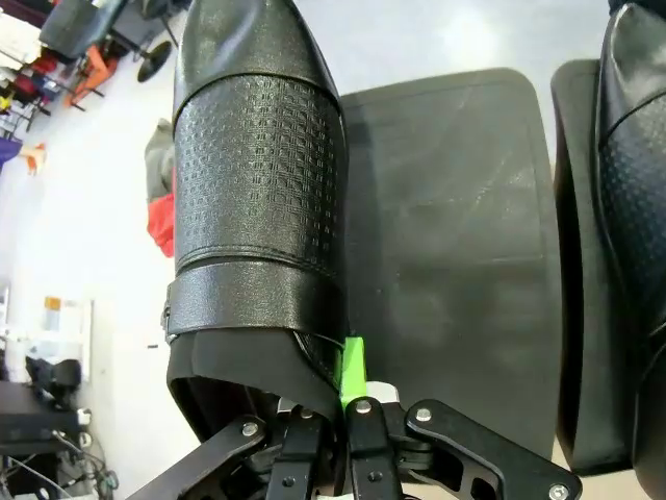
For the spot at (157, 275) versus the spot at (50, 97), closer to the camera is the spot at (157, 275).
Seen from the camera, the spot at (403, 272) lies at a depth of 0.22 m.
Between the spot at (417, 130) and the spot at (96, 321), the nearer to the camera turns out to be the spot at (417, 130).
The spot at (123, 419) has a depth from the camera of 1.69 m.
From the viewpoint of this photo, the spot at (33, 221) is 2.77 m away.
A string stretched from the spot at (403, 272) to the spot at (417, 130) would measure 0.08 m.
